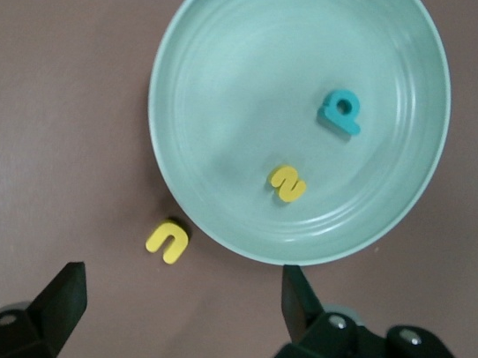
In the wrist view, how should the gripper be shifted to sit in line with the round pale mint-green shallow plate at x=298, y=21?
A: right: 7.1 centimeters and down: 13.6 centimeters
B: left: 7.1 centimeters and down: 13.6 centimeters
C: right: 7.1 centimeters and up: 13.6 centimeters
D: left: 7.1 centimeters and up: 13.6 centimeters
C
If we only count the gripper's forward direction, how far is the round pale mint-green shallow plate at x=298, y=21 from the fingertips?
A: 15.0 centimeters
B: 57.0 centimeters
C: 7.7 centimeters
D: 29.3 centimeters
C
